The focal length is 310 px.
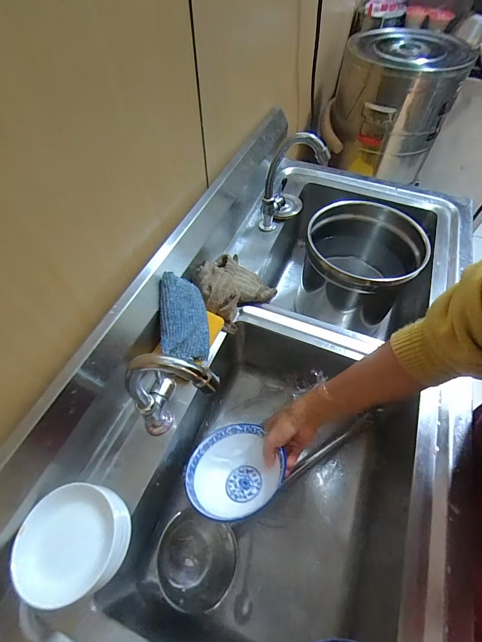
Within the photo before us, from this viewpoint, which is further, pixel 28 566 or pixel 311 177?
pixel 311 177

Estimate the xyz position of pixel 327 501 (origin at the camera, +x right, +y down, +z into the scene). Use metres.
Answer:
(0.150, 0.312, 0.540)

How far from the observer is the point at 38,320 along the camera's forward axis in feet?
1.076

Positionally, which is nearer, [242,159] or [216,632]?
[216,632]

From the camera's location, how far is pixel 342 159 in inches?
42.33

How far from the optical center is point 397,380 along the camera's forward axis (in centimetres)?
40.3

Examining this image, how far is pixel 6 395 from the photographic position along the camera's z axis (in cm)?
32.6

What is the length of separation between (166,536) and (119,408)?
0.722 feet

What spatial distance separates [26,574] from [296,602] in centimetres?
36.8

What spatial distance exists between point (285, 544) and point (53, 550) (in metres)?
0.348

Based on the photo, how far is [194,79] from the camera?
16.68 inches

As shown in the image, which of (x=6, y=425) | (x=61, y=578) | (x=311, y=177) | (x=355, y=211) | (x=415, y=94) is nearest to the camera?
(x=61, y=578)

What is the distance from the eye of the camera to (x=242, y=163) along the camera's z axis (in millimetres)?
600

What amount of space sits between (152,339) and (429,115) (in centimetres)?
108.4

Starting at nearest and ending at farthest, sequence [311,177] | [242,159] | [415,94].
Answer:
1. [242,159]
2. [311,177]
3. [415,94]

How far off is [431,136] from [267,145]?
26.47 inches

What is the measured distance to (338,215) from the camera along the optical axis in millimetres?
698

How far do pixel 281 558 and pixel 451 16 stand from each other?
1918 mm

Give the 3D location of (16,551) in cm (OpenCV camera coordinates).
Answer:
(-22.0, 22.6, 30.6)

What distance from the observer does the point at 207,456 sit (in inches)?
21.33

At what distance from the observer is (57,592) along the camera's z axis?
0.946ft

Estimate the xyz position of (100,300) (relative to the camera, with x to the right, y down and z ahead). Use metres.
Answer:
(-0.184, -0.027, 0.407)

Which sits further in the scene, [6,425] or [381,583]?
[381,583]
